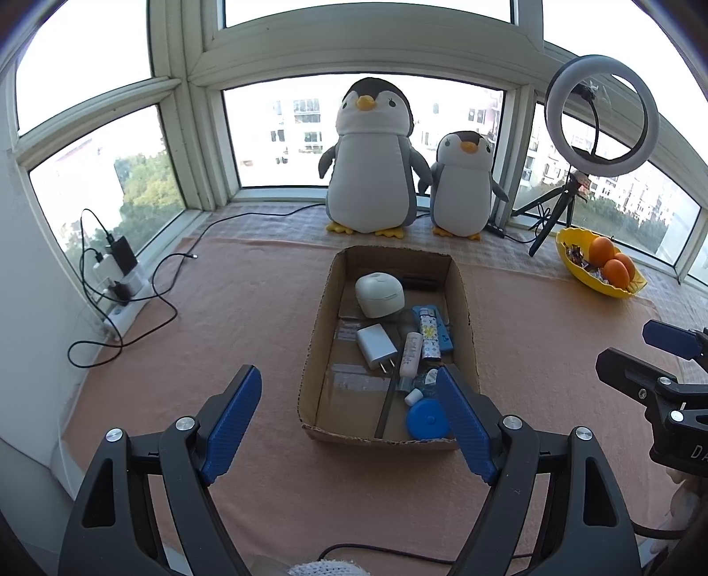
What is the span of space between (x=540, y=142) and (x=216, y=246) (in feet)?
2.43

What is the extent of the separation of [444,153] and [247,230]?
0.43 meters

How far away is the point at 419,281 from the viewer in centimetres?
39.7

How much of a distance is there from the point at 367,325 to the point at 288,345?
10.8 cm

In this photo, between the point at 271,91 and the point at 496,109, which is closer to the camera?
the point at 496,109

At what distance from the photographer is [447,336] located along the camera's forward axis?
0.33m

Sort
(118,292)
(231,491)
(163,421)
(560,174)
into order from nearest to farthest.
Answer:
(231,491), (163,421), (118,292), (560,174)

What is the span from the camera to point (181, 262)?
48.2 centimetres

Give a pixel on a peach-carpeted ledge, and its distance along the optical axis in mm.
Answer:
(248,300), 406 mm

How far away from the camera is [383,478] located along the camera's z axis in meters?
0.23

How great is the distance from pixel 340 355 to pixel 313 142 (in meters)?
0.49

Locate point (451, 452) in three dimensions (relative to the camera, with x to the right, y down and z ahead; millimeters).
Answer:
(109, 168, 241)

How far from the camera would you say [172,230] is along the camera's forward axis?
0.54m

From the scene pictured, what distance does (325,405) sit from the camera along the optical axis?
284mm

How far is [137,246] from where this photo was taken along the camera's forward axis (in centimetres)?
46.7

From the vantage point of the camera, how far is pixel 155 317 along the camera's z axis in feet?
1.25

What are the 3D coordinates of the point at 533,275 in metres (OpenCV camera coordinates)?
(0.349, -0.036, 0.430)

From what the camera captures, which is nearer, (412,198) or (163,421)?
(163,421)
